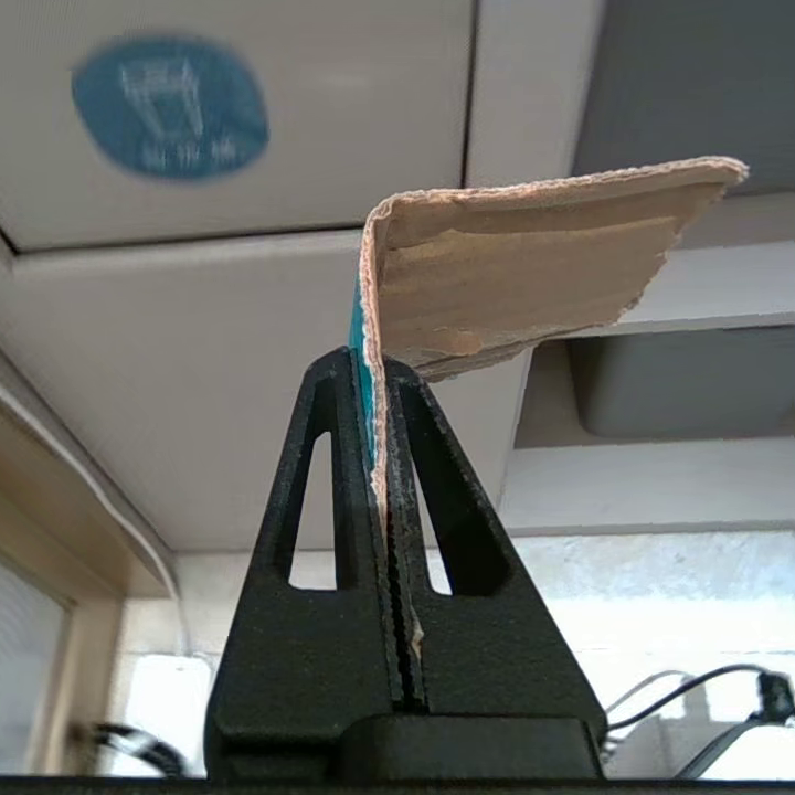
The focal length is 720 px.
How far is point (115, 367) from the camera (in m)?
0.579
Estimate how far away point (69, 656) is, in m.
0.810
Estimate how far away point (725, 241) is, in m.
0.547
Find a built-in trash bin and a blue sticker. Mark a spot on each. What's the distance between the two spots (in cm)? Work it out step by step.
Built-in trash bin: at (679, 384), depth ≈ 76.9 cm
Blue sticker: at (169, 103), depth ≈ 36.8 cm
Gap across the image ≈ 49.6 cm
Depth gap = 76.9 − 36.8 = 40.1 cm
Straight-line distance = √(gap across the image² + depth gap²) = √(49.6² + 40.1²) = 63.8 cm
